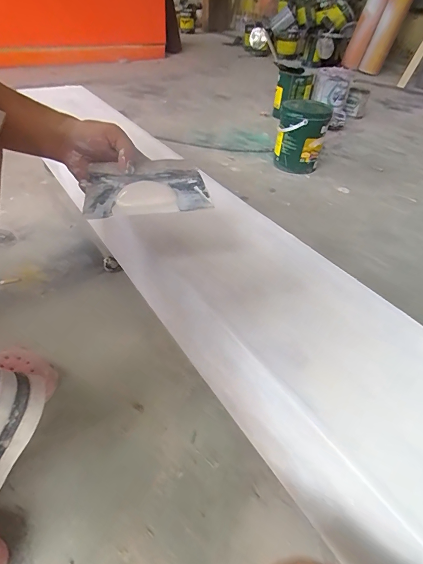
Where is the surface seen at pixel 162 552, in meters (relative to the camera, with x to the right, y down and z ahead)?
(-0.059, 0.326, 0.410)

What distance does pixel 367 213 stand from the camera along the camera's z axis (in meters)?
1.085

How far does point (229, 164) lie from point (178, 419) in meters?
1.035

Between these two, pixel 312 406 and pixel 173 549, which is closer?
pixel 312 406

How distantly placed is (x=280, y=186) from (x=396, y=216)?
38.1 centimetres

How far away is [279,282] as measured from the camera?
0.454 meters

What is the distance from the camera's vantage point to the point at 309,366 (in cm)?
34.6

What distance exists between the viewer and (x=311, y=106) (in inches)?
47.77

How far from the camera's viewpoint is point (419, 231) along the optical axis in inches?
40.53

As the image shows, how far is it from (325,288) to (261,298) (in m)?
0.089

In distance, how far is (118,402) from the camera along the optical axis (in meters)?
0.554

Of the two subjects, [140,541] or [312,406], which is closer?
[312,406]

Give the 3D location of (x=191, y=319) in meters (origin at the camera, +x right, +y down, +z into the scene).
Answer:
(-0.027, 0.050, 0.453)

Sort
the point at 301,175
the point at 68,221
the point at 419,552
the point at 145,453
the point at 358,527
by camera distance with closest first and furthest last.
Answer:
the point at 419,552
the point at 358,527
the point at 145,453
the point at 68,221
the point at 301,175

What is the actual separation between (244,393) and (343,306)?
16.1 cm

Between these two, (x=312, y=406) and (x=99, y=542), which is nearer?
(x=312, y=406)

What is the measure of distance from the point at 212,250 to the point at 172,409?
263 millimetres

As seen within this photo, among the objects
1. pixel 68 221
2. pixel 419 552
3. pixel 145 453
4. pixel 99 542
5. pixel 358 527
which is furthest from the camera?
pixel 68 221

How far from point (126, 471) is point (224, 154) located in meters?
1.209

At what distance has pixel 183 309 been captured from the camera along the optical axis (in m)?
0.461

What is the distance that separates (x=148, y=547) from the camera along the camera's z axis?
41.3 cm

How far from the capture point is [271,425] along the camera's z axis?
0.373 m

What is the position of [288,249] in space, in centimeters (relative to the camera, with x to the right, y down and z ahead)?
(11.5, -4.9, 51.1)
